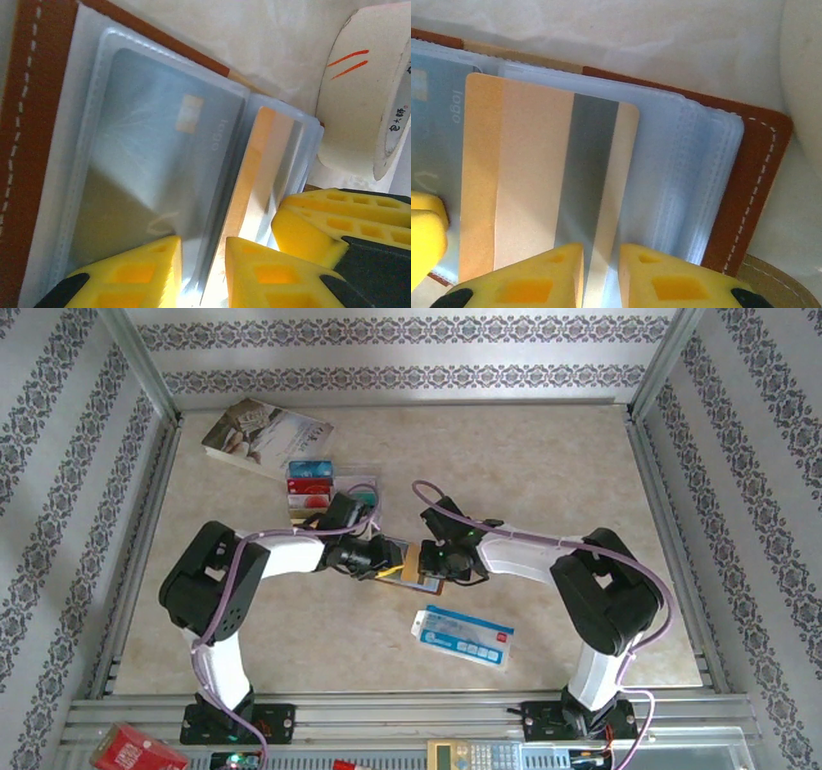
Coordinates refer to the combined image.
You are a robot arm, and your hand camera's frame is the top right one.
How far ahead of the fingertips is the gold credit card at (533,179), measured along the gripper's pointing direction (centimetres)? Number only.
1.0
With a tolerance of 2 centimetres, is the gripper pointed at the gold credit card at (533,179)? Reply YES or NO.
NO
